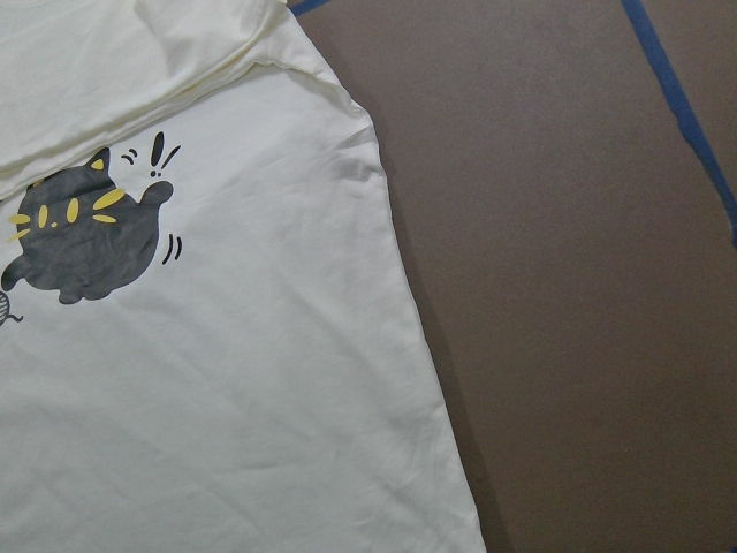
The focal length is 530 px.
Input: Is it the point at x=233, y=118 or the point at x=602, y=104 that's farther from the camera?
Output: The point at x=233, y=118
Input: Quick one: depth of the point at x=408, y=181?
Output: About 333 millimeters
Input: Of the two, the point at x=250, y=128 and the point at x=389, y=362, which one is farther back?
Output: The point at x=250, y=128
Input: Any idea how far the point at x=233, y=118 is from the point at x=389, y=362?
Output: About 212 millimeters
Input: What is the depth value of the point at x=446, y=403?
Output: About 297 millimeters
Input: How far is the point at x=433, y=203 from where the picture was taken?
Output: About 325 millimeters
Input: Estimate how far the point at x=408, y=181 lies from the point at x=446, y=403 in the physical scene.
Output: About 137 millimeters
